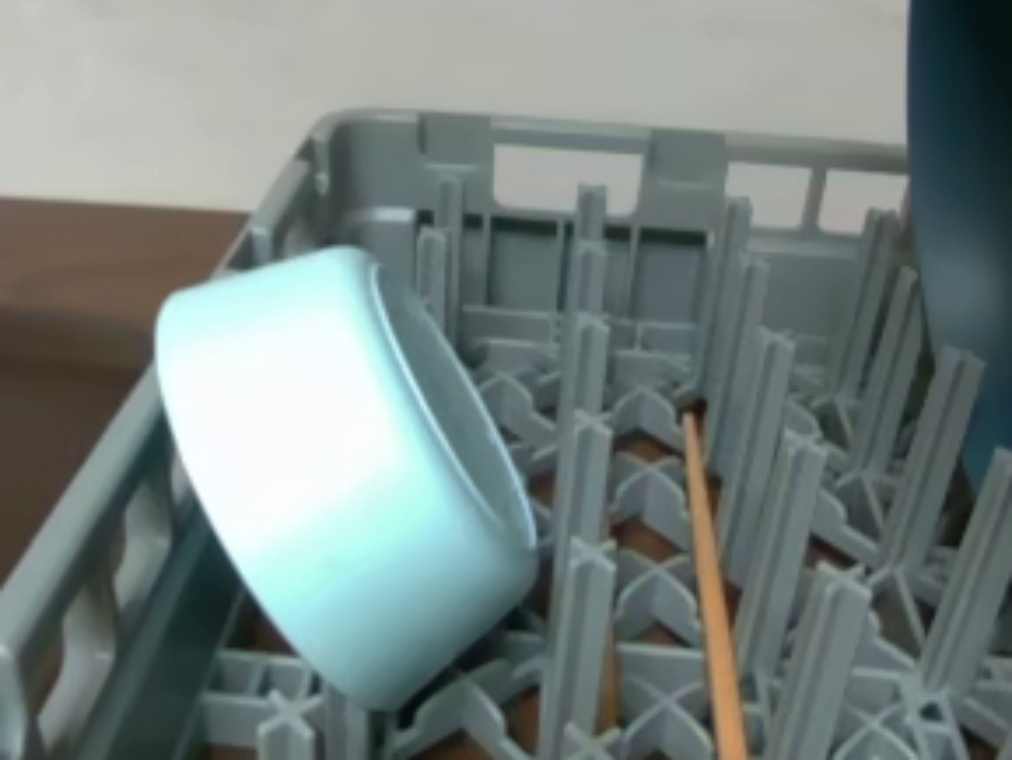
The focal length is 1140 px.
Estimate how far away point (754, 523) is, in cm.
35.2
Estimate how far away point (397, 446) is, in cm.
24.0
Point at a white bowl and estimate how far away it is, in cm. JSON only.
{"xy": [358, 485], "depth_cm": 23.8}
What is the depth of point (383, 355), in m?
0.248
